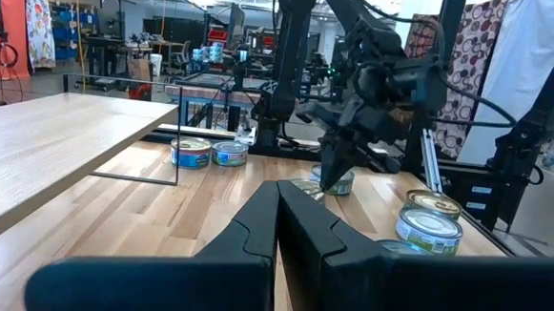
How close are the fingertips to the can seen at <427, 229>, distance-wise? No need to be exact. Tell me briefly. roughly 415 mm
